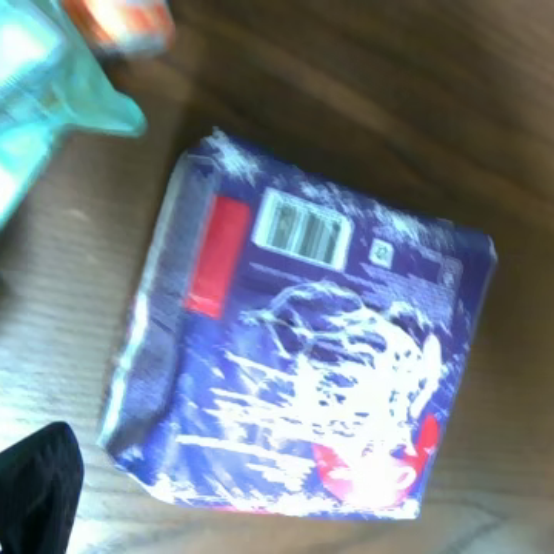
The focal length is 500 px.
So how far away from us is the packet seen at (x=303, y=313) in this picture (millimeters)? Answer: 167
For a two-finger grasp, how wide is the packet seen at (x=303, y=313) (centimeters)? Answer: 12.9
